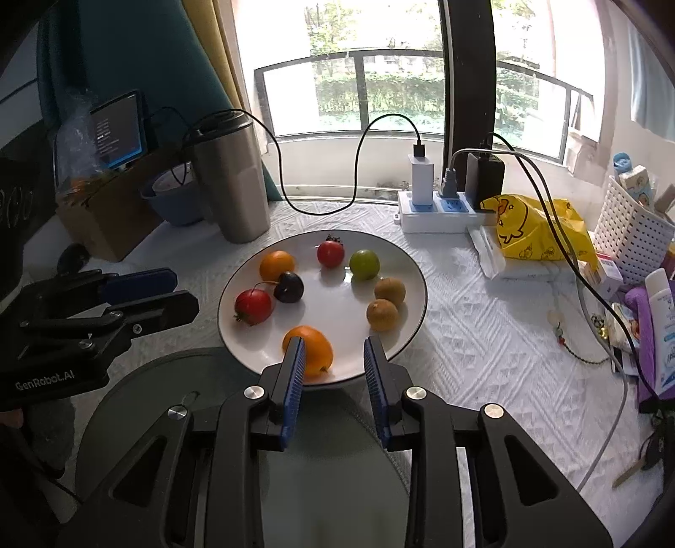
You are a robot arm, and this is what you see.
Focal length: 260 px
(1) Which of the point at (514,96) and the point at (324,463) is the camera farther from?
Solution: The point at (514,96)
(2) The point at (275,280) — depth?
Solution: 24.5 centimeters
(3) Based on this photo, what's the distance between the point at (324,463) and the point at (342,104)?
Solution: 194.6 centimeters
(4) Do you think the point at (386,88) or the point at (432,413) is closer to the camera?
Solution: The point at (432,413)
(5) Which of the point at (225,215) and the point at (342,104) is at the front, depth-wise?
Solution: The point at (225,215)
(6) Based on this photo, what's the distance between the point at (275,280) and the point at (432,413)?
Solution: 20.1 centimeters
(7) Could you work out the distance between the point at (386,88) and the point at (225,215)?
Solution: 167.5 centimeters
